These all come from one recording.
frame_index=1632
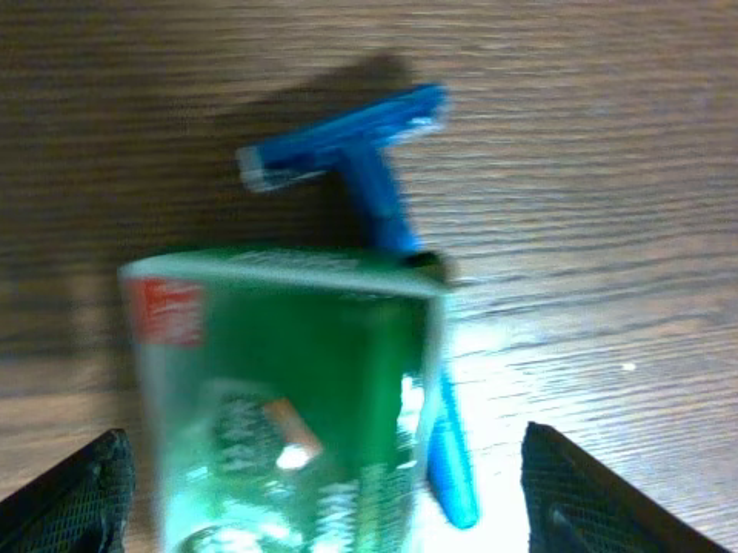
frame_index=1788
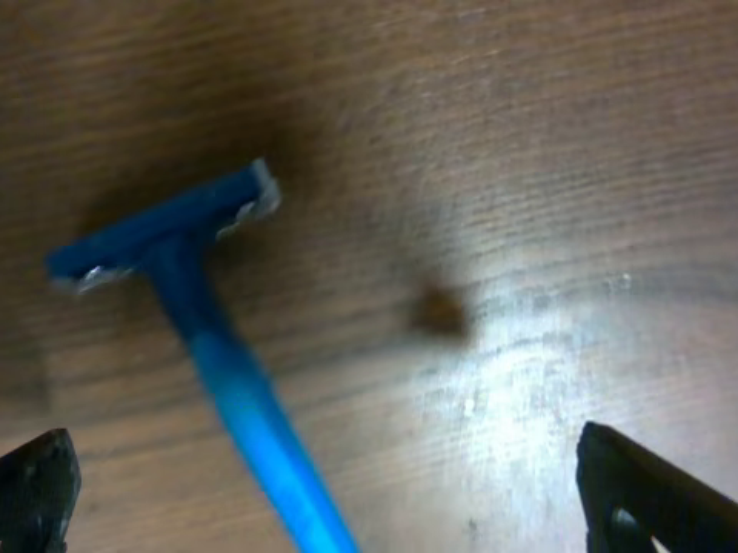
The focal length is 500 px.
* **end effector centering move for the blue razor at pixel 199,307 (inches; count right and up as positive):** (-0.9, 0.9)
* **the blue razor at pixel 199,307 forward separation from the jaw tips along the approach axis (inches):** 0.6
